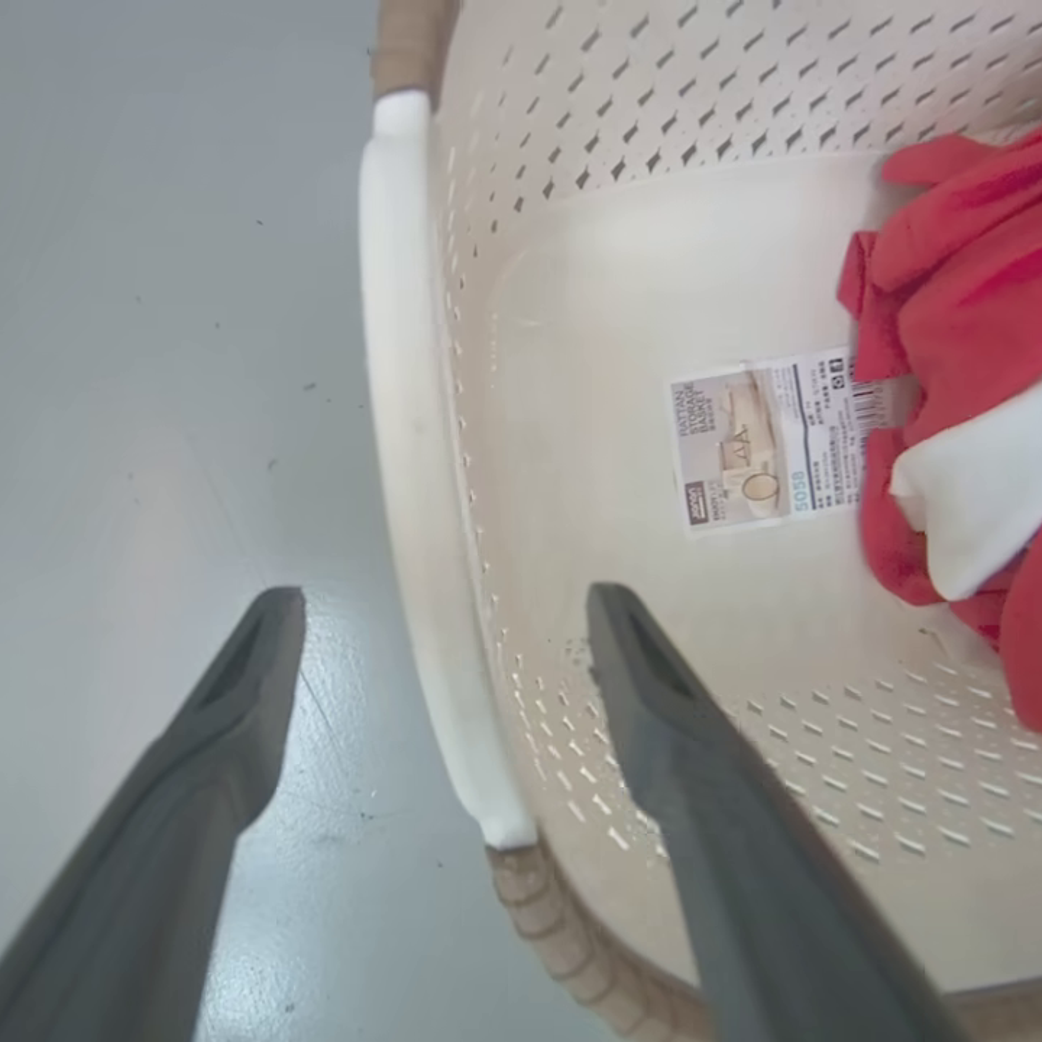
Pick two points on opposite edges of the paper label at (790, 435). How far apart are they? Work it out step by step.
Real span ≈ 5.6 cm
Endpoints: (777, 360), (804, 515)
Span in the image = sqrt((804 - 777)^2 + (515 - 360)^2) = 157 px
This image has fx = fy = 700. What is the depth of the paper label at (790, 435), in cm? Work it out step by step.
Depth = focal length * real span / span in the image = 700 * 5.6 / 157 = 25.0 cm
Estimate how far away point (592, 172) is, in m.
0.22
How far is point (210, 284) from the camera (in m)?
0.24
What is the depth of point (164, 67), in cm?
23.6
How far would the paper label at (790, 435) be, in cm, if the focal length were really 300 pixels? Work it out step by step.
Depth = focal length * real span / span in the image = 300 * 5.6 / 157 = 10.7 cm
